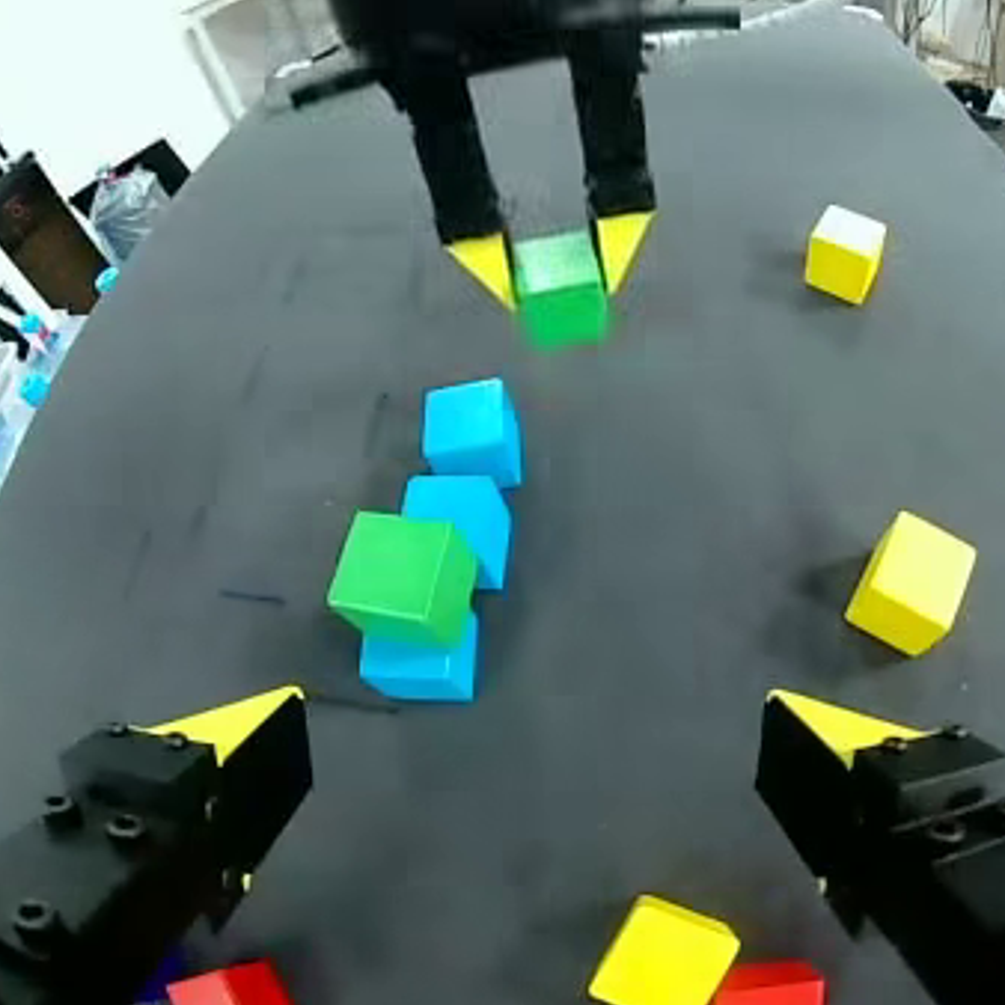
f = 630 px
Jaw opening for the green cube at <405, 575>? 39mm.
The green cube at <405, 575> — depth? 164mm.
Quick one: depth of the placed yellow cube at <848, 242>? 237mm.
